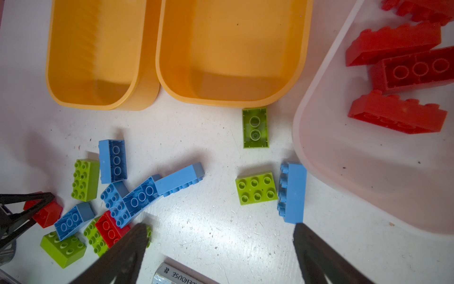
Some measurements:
Would denying that the green brick located at (67,250) is to the left of the red lego located at (388,42) be a mistake?
Options: yes | no
=> yes
Comparing closeness to the camera, which of these claims is accurate: the green brick located at (67,250) is nearer or the red lego located at (388,42) is nearer?
Options: the green brick is nearer | the red lego is nearer
=> the red lego is nearer
To crop away whatever lies beyond the green brick located at (67,250), on the side opposite the red lego located at (388,42), which edge of the image would you trim, right or left?
Options: right | left
=> left
Which side of the white container located at (393,168) would you tap to send it away from the middle of the picture, left or right?
Options: left | right
=> left
